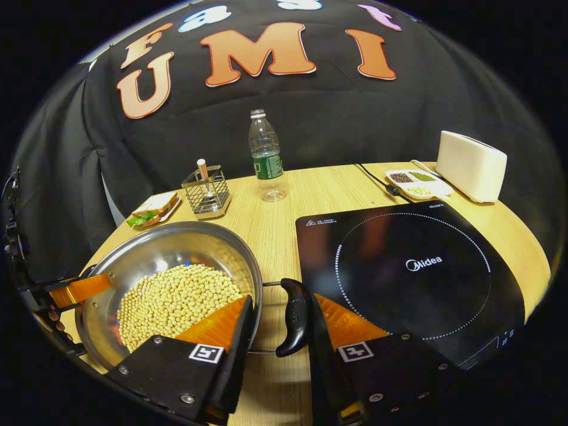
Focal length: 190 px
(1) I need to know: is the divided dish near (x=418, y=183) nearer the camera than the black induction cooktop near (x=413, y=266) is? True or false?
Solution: false
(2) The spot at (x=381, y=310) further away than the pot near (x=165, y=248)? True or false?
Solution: false
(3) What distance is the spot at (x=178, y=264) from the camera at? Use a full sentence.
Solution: The camera depth at the spot at (x=178, y=264) is 24.1 cm.
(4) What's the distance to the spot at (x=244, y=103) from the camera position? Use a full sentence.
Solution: The z-distance from the camera to the spot at (x=244, y=103) is 48.9 cm.
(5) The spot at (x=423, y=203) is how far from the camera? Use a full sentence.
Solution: The spot at (x=423, y=203) appears at a camera distance of 24.1 cm.
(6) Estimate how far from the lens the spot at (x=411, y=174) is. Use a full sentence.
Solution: Measured from the camera, the spot at (x=411, y=174) is 41.7 cm away.
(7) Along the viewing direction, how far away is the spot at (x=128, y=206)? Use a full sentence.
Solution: The range from the camera to the spot at (x=128, y=206) is 67.6 cm.
